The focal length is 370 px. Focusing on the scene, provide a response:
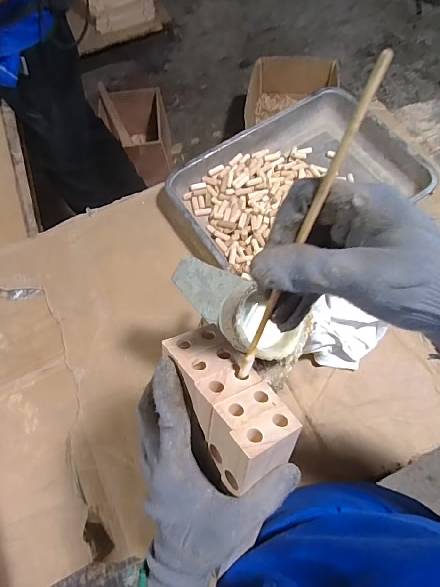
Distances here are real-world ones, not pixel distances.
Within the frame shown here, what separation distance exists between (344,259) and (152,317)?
1.491ft

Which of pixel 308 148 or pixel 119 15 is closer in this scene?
pixel 308 148

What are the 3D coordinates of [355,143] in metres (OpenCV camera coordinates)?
(0.254, -0.277, 0.689)

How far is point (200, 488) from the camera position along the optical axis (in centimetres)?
23.4

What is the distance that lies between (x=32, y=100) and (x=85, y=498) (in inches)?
34.75

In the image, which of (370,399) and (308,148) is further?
(308,148)

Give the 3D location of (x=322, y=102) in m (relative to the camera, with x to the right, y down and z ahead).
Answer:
(0.197, -0.361, 0.711)

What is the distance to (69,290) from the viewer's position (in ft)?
2.055

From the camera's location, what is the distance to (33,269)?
646 mm

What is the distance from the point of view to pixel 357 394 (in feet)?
1.707

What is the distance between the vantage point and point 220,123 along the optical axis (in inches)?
70.43

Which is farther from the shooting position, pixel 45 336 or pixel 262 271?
pixel 45 336

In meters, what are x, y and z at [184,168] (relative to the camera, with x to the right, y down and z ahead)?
(-0.060, -0.218, 0.664)

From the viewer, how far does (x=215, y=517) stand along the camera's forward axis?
22.0cm

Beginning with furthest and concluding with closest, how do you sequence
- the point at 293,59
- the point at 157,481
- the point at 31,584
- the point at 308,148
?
the point at 293,59
the point at 308,148
the point at 31,584
the point at 157,481

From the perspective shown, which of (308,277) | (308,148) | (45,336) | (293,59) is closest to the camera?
(308,277)

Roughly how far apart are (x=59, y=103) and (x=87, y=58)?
121.7 cm

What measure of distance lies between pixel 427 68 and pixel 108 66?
156.5cm

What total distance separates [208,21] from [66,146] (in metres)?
1.570

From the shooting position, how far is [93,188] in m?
1.154

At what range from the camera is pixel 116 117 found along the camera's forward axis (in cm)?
161.3

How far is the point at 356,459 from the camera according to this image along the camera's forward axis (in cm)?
48.2

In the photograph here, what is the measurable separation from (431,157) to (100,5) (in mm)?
1844
